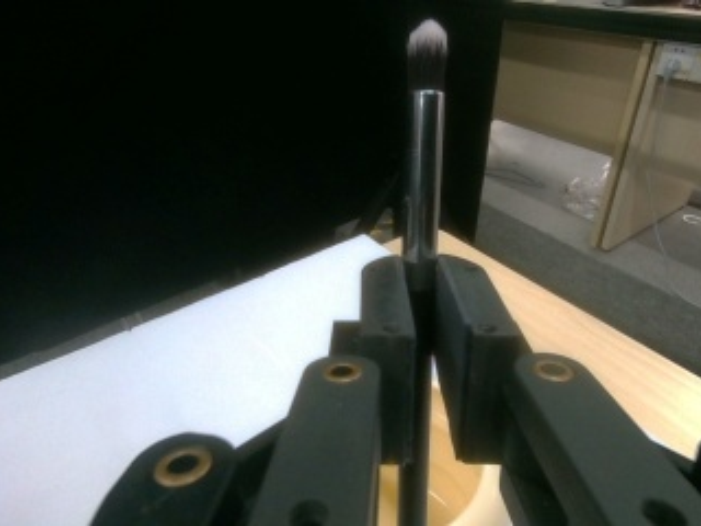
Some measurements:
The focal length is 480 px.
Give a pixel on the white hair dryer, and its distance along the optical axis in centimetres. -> I don't see any white hair dryer in this image.
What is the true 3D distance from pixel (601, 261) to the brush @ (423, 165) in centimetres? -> Roughly 177.4 centimeters.
